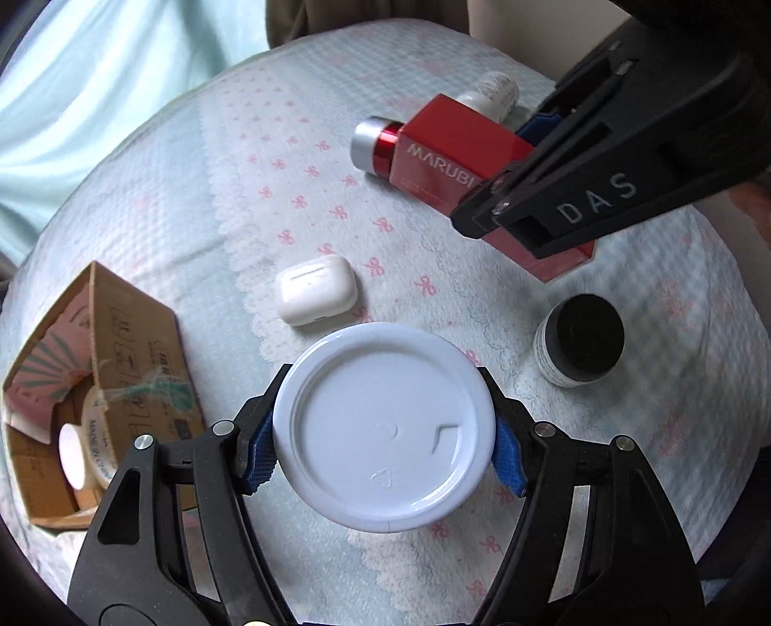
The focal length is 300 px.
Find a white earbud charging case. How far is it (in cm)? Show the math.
Location: (318, 291)
Endpoints: (277, 302), (355, 277)
Apparent span = sqrt((355 - 277)^2 + (302 - 277)^2) = 82 px
Real span: about 5.2 cm
Distance = focal length * real span / apparent span = 300 * 5.2 / 82 = 19.0 cm
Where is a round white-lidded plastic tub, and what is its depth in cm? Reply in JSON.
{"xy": [385, 425], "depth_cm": 8.3}
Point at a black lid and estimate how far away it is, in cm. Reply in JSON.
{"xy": [579, 335], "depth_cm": 13.0}
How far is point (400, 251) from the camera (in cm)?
20.4
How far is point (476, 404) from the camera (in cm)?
8.4
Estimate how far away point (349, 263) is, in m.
0.204
